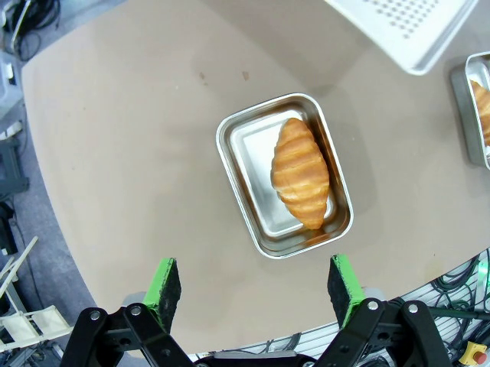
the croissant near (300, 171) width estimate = 7.0 centimeters.
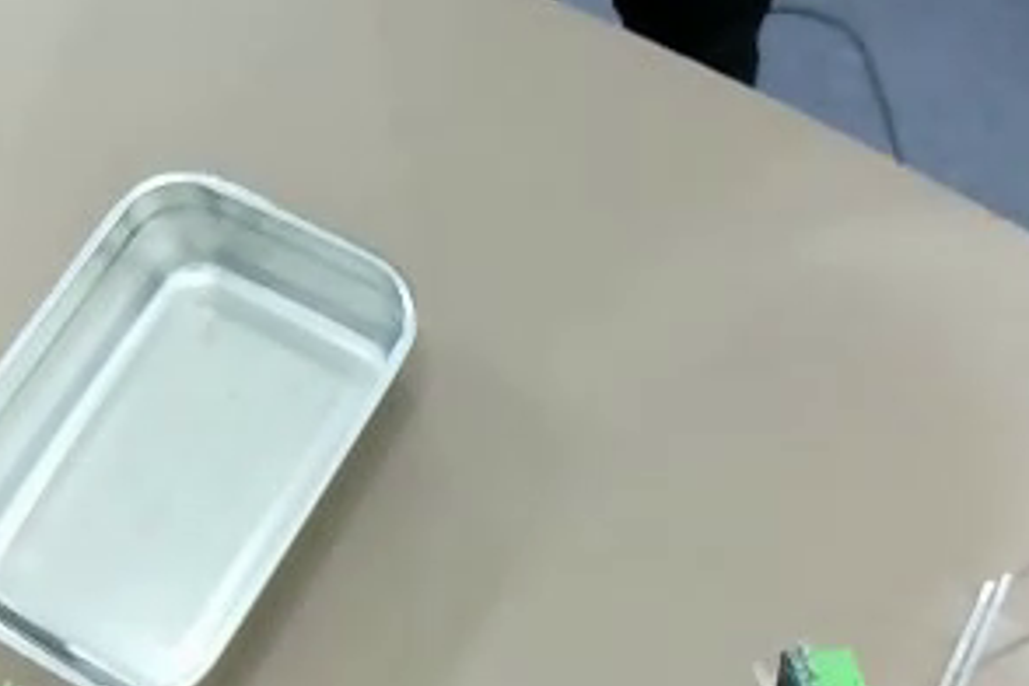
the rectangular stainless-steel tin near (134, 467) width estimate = 12.8 centimeters.
